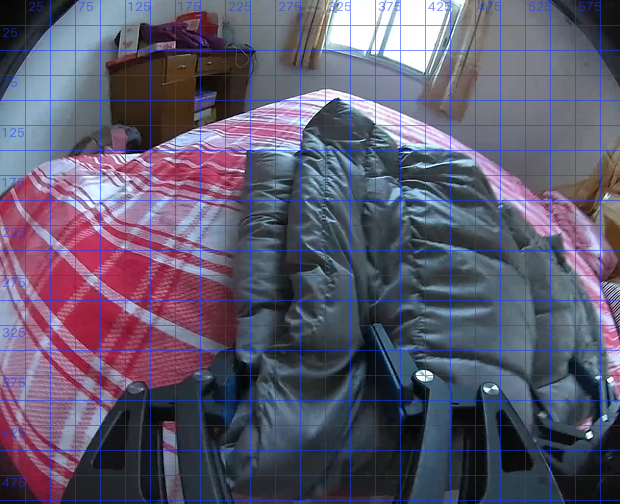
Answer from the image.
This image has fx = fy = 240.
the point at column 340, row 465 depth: 7.5 centimetres
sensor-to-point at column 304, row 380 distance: 9.0 centimetres
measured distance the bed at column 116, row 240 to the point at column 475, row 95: 243.0 centimetres
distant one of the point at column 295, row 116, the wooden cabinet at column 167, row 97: The wooden cabinet at column 167, row 97
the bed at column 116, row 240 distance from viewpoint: 13.9 centimetres
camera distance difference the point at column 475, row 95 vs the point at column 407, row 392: 121.7 centimetres
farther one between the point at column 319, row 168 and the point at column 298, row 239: The point at column 319, row 168
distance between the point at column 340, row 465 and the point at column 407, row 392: 4.7 centimetres
